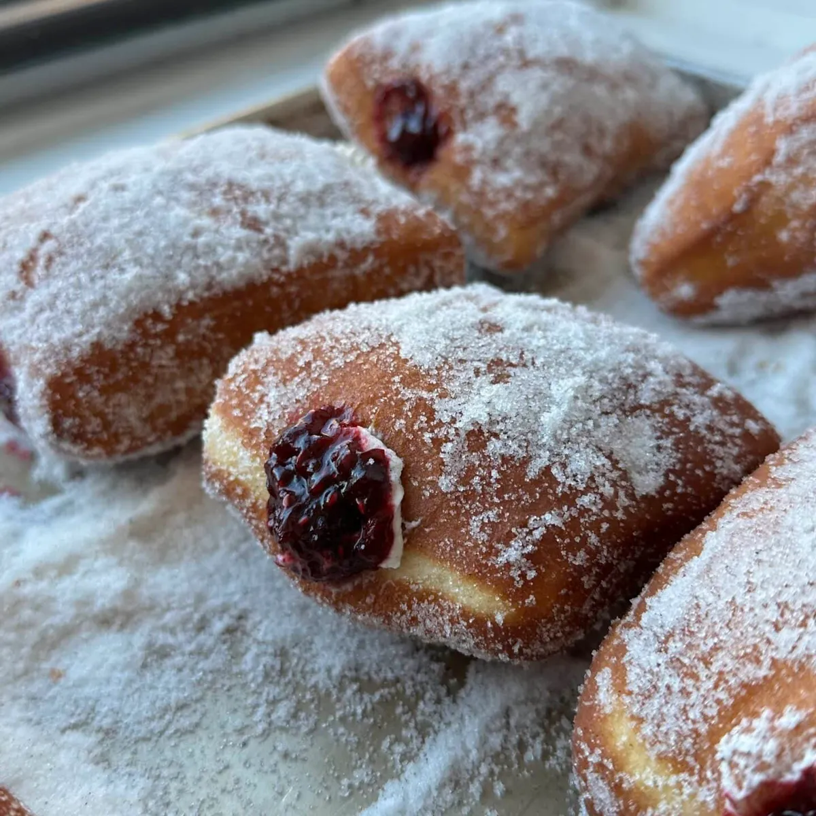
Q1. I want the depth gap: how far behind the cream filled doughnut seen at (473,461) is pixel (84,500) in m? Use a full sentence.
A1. The difference in camera distance, pixel (84,500) minus the cream filled doughnut seen at (473,461), is 0.042 metres.

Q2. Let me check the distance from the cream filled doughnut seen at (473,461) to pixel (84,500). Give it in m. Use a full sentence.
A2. The distance of the cream filled doughnut seen at (473,461) from pixel (84,500) is about 0.085 metres.

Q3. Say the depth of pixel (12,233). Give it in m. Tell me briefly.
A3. The depth of pixel (12,233) is 0.246 metres.

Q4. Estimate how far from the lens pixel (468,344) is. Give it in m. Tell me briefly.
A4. The distance from the camera to pixel (468,344) is 0.214 metres.

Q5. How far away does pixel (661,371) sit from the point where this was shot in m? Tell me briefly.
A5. Pixel (661,371) sits 0.216 metres from the camera.

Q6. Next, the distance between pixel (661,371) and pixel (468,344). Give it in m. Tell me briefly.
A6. The distance from pixel (661,371) to pixel (468,344) is 0.034 metres.

